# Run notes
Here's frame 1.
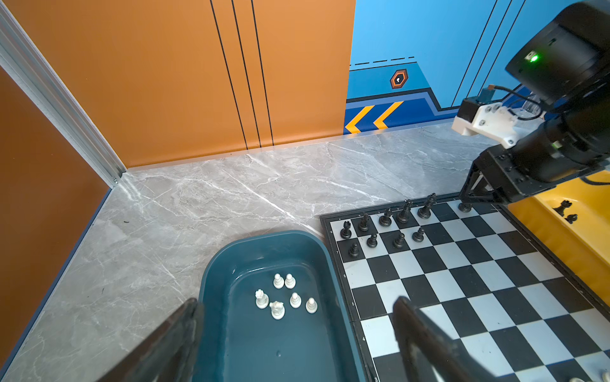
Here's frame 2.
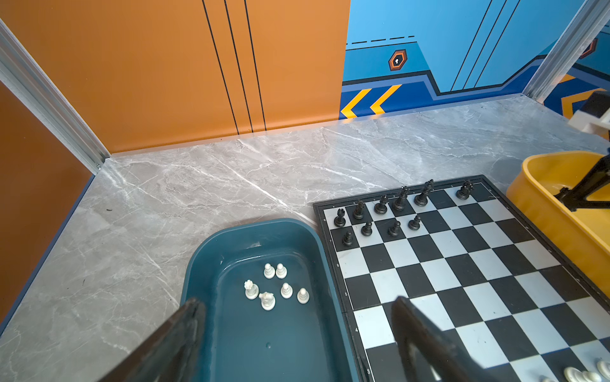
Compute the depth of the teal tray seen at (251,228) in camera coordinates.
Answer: around 28.5 cm
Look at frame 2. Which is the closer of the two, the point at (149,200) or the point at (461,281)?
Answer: the point at (461,281)
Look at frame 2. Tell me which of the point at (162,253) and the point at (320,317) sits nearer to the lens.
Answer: the point at (320,317)
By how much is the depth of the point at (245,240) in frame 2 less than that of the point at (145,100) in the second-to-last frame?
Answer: 17.5 cm
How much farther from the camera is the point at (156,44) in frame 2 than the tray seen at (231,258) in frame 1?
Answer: 10.4 cm
